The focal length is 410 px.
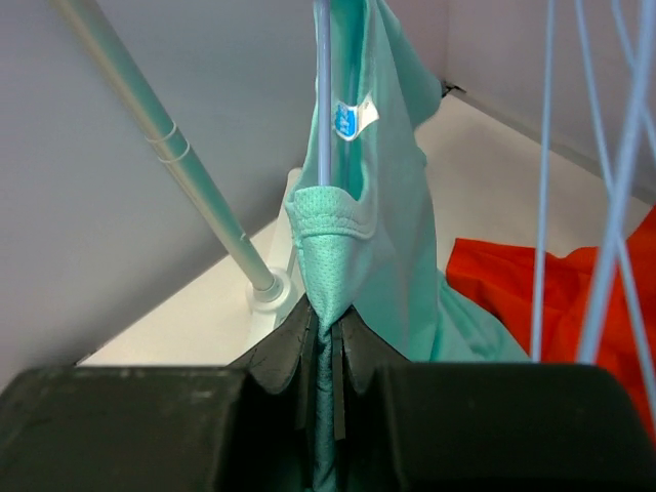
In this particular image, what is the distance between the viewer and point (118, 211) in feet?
1.466

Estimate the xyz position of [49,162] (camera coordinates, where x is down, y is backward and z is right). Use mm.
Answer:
(-76, -371, -255)

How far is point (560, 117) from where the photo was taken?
520 mm

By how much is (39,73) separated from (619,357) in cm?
53.3

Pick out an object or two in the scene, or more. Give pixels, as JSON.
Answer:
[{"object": "pale hanger wire", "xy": [325, 103]}]

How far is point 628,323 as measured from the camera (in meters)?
0.342

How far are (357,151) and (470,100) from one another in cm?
55.5

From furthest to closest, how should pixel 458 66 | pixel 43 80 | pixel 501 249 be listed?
pixel 458 66 → pixel 501 249 → pixel 43 80

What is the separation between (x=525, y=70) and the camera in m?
0.525

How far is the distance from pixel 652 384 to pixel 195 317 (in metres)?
0.460

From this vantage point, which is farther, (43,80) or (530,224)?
(530,224)

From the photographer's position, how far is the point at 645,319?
1.074 ft

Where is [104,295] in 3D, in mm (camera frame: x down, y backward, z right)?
(65, -507, -278)

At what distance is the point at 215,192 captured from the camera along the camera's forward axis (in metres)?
0.317

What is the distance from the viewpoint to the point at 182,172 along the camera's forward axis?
28.4 cm

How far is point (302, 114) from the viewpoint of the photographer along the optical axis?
0.525 meters

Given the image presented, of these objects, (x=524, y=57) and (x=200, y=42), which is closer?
(x=200, y=42)

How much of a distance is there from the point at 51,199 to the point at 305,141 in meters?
0.309
